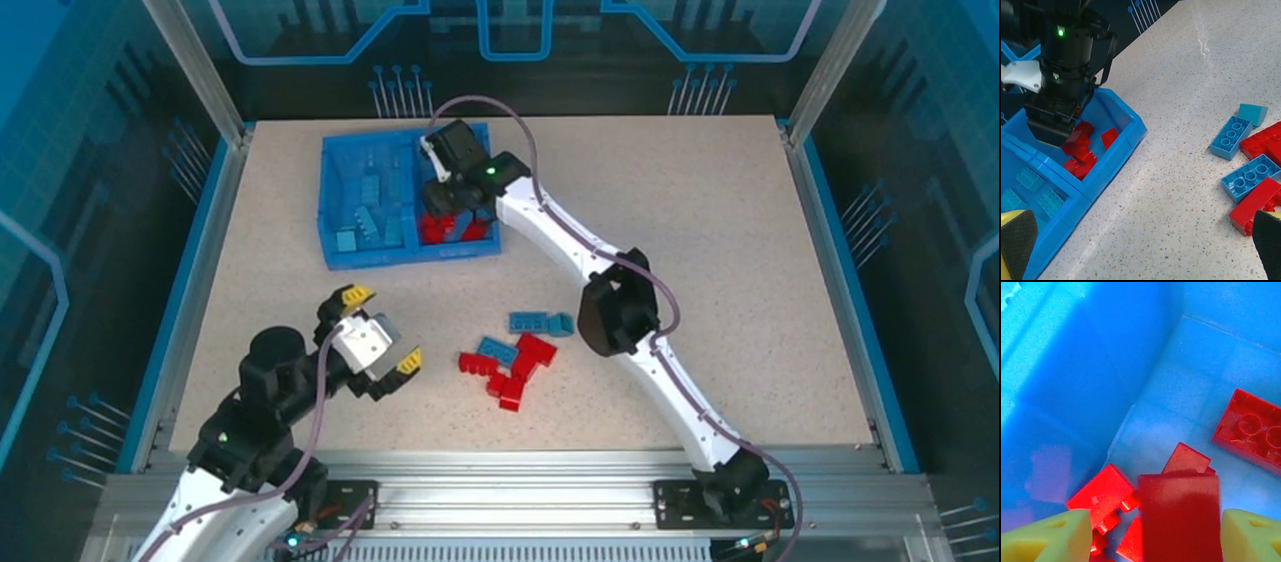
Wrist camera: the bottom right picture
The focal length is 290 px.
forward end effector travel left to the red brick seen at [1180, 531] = 1.6cm
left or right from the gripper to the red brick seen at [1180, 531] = right
